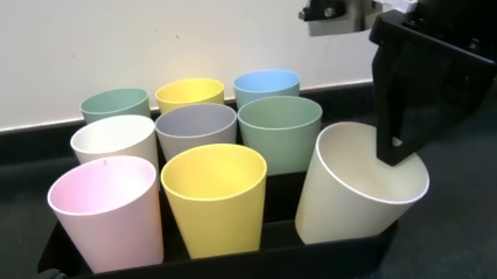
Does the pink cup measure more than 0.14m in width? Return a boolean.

False

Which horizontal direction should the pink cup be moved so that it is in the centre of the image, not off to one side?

right

